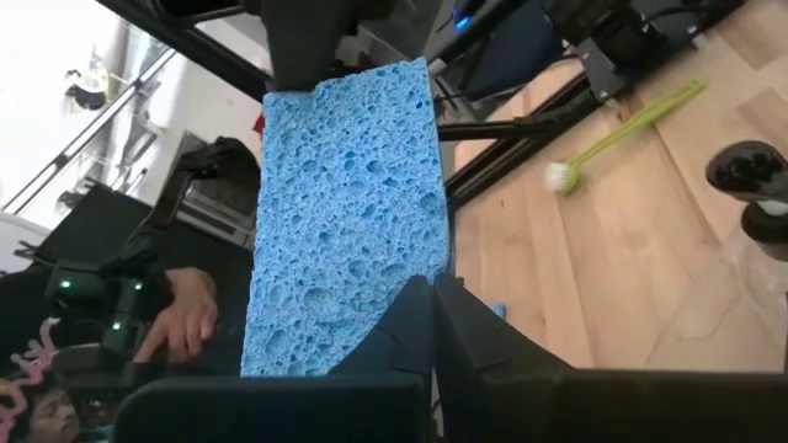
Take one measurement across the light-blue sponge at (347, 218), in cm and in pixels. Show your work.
True span ≈ 6.2 cm
Edge pixels: (258, 211), (447, 227)
Span in pixels = sqrt((447 - 258)^2 + (227 - 211)^2) = 190 px
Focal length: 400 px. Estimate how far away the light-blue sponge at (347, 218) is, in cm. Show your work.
Distance = focal length * true span / span in pixels = 400 * 6.2 / 190 = 13.1 cm
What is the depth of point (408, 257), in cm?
11.8
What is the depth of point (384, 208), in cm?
12.4
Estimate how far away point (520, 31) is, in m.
1.386
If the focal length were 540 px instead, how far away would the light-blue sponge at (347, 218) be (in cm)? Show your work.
Distance = focal length * true span / span in pixels = 540 * 6.2 / 190 = 17.6 cm
